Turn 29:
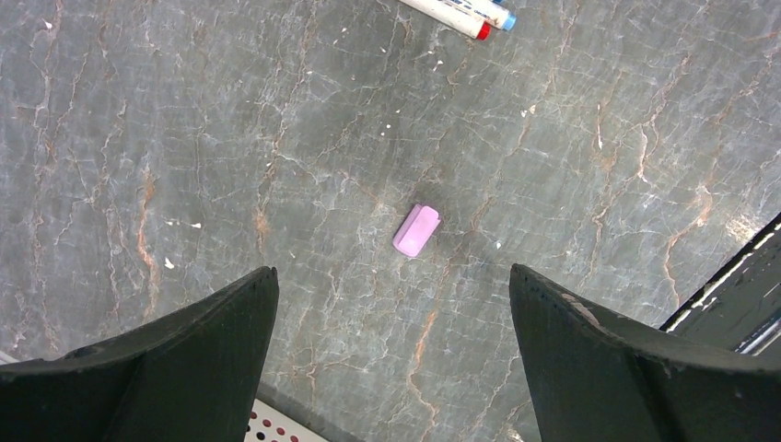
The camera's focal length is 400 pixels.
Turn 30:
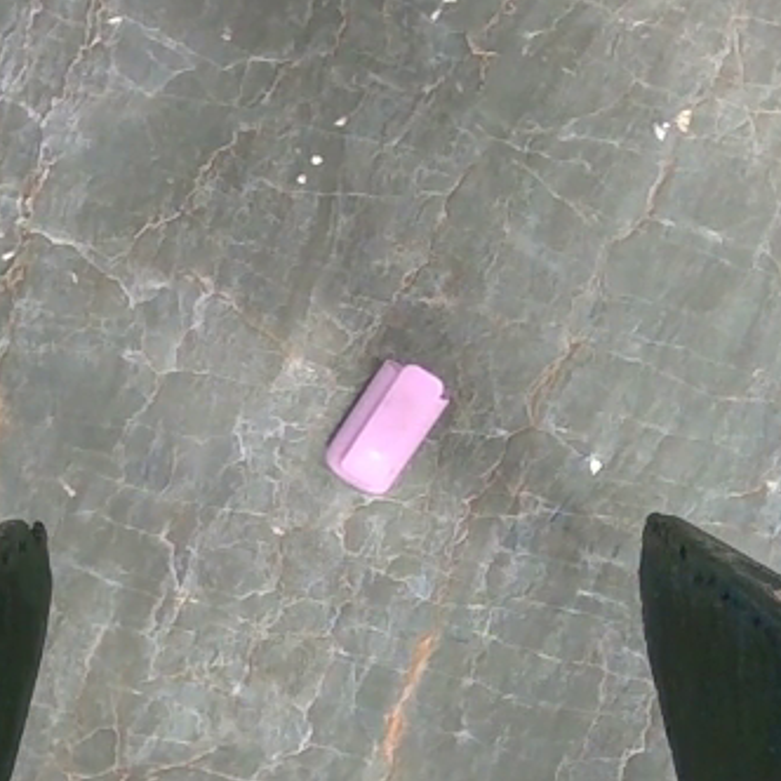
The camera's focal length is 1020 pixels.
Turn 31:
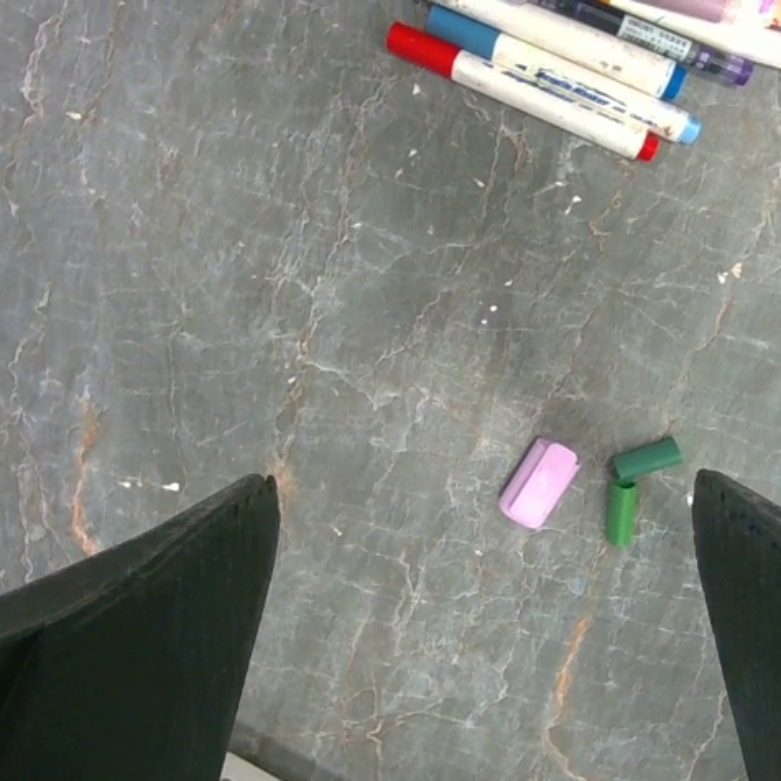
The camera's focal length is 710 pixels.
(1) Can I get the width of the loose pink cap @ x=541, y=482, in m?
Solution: About 0.024 m
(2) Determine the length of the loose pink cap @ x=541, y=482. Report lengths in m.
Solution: About 0.043 m
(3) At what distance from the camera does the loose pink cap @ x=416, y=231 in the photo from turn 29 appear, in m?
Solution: About 0.314 m
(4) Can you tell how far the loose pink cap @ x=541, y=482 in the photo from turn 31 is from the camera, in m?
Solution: About 0.327 m
